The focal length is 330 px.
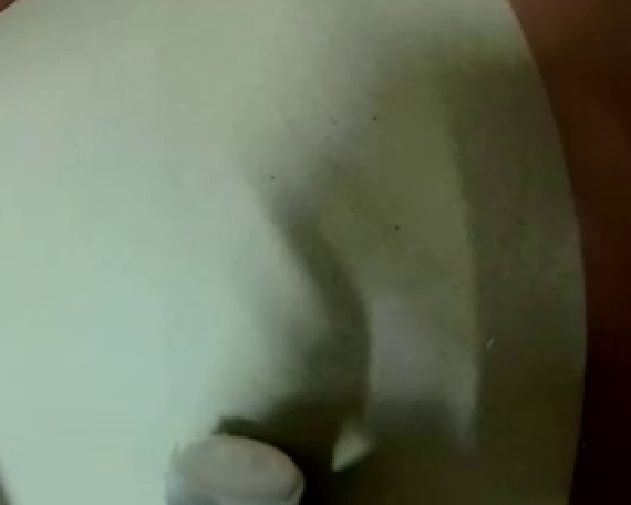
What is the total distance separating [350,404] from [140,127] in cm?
10.1

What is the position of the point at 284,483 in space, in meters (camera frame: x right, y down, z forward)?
(-0.006, 0.061, 0.075)

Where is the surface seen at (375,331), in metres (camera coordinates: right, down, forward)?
(0.016, 0.020, 0.087)

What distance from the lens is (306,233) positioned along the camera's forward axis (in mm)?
89

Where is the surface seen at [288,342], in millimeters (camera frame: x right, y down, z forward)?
(-7, 23, 87)

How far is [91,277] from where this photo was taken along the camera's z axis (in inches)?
3.51

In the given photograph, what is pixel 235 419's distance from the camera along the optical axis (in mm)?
84

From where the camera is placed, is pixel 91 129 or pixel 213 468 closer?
pixel 213 468

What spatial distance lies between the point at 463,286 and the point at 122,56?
123 mm

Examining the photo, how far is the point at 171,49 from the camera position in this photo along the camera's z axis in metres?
0.096

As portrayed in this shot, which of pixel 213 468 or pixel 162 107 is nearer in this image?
pixel 213 468

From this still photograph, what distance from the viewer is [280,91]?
0.094 metres

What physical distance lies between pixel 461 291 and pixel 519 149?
4.2 cm

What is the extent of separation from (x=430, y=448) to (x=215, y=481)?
0.061 m

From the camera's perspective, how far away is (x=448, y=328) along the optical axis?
8.7 cm

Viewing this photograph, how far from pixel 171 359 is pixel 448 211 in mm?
86

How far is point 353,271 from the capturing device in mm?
88

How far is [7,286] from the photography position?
0.090 metres

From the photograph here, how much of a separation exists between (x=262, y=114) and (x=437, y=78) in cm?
4.8

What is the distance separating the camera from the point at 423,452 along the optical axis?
8.3 centimetres
